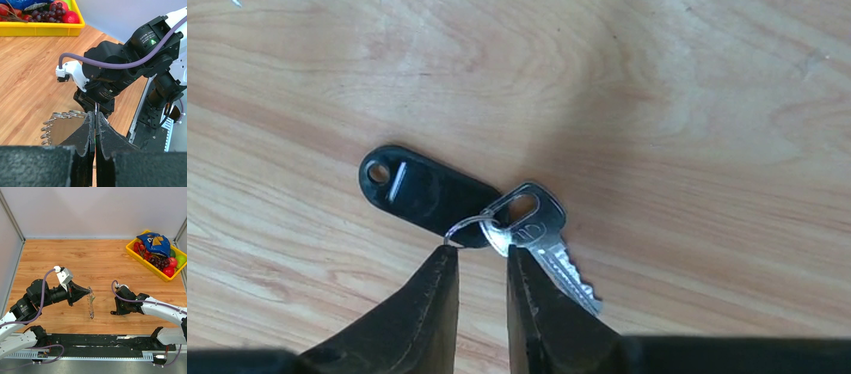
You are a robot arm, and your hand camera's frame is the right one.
Query: Please tell me the depth of the black tag located at (419, 187) as seen from the camera. Answer in a sentence.
Result: The depth of the black tag located at (419, 187) is 15.8 centimetres.
Query: Is my end effector aligned on the silver key located at (544, 239) inside 5 centimetres?
Result: Yes
Query: can u tell if the black tag located at (419, 187) is left or right of gripper
Answer in a sentence.
Result: Relative to the end effector, the black tag located at (419, 187) falls on the left.
Query: How far does the silver key located at (544, 239) lie from the point of view of this shot? Answer in a sentence.
Result: The image puts the silver key located at (544, 239) at a depth of 15.8 centimetres.
